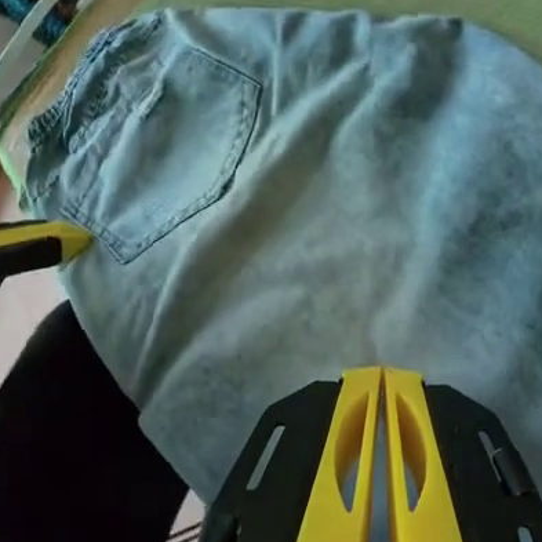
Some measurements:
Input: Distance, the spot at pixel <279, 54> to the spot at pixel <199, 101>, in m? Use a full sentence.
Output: The distance of the spot at pixel <279, 54> from the spot at pixel <199, 101> is about 0.078 m.
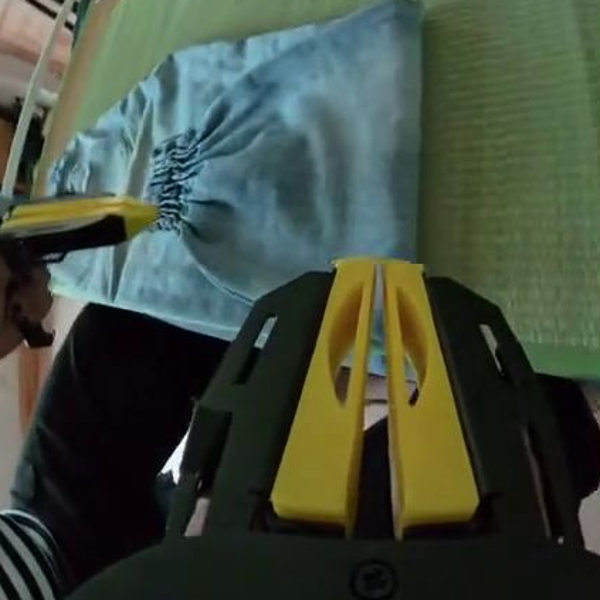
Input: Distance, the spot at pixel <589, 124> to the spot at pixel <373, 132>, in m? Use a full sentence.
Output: The distance of the spot at pixel <589, 124> from the spot at pixel <373, 132> is about 0.147 m.
